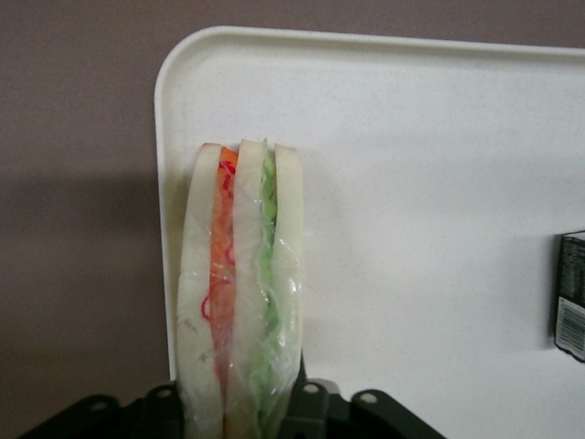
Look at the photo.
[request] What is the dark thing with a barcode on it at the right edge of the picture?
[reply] It is a black package with a white barcode label, only partly in view.
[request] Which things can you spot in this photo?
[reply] A wrapped sandwich, a white tray, black gripper fingers, a black package with a barcode, and a brown surface.
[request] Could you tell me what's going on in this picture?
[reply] A black gripper is at a plastic-wrapped sandwich on a white tray, with part of a black package at the right edge.
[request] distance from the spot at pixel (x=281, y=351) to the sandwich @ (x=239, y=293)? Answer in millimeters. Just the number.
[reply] 23
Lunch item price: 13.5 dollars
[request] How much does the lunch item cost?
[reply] 13.5 dollars
